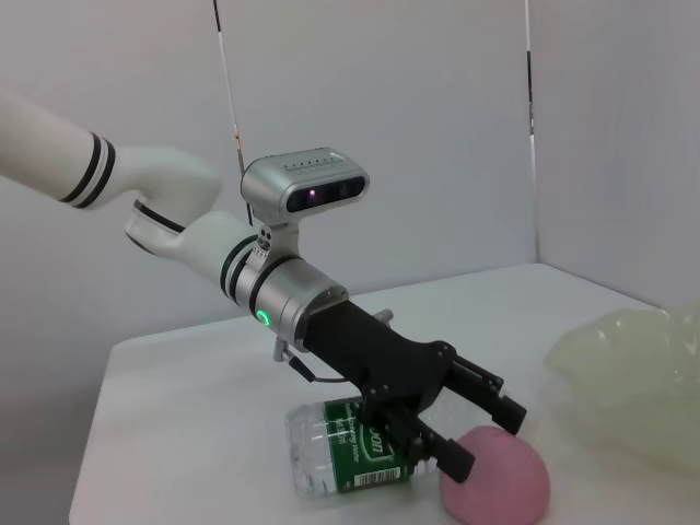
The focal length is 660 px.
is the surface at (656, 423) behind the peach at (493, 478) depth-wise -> yes
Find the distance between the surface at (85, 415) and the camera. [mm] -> Measured from the camera, the surface at (85, 415) is 845 mm away.
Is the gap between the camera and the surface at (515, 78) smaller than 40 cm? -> no
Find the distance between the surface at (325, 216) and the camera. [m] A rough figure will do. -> The surface at (325, 216) lies at roughly 0.87 m from the camera.
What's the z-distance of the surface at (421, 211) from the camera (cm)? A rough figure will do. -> From where the picture was taken, the surface at (421, 211) is about 90 cm away.
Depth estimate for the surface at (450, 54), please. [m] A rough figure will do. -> In this image, the depth of the surface at (450, 54) is roughly 0.86 m.
